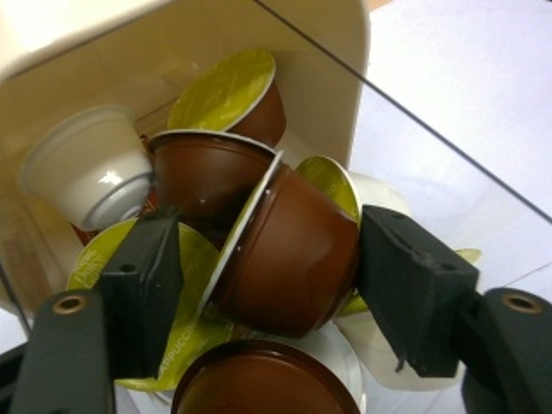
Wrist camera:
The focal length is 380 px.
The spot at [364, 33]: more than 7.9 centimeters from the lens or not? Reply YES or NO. YES
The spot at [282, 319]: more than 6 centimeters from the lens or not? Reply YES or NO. YES
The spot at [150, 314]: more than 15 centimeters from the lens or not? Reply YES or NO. NO
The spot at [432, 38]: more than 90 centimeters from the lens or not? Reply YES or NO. NO
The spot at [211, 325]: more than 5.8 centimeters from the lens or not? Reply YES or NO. YES
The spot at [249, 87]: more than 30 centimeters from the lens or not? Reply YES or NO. NO
